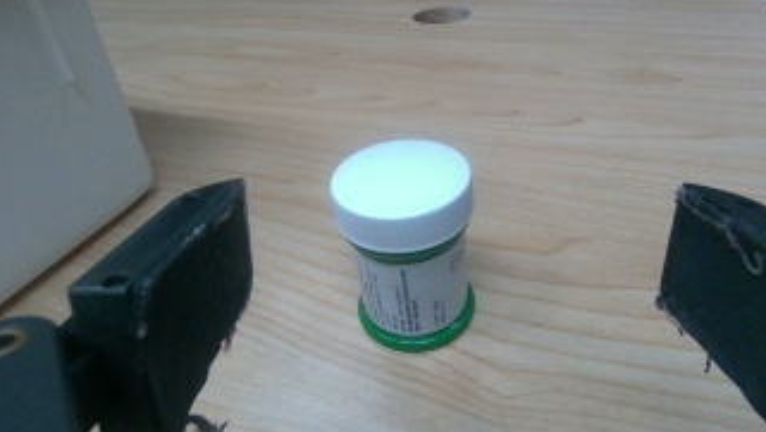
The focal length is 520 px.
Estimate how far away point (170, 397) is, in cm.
6.7
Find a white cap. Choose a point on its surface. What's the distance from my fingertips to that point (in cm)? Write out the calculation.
Where the fingertips would meet: pixel (445, 216), depth ≈ 11.2 cm
White cap: pixel (404, 180), depth ≈ 14.5 cm
Forward = object depth - fingertip depth = 14.5 - 11.2 = 3.3 cm
Right of the fingertips ≈ -0.9 cm
Down from the fingertips ≈ -0.8 cm
Distance = √(forward² + right² + down²) = √(3.3² + (-0.9)² + (-0.8)²) = 3.5 cm
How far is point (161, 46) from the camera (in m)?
0.450
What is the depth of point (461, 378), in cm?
15.2
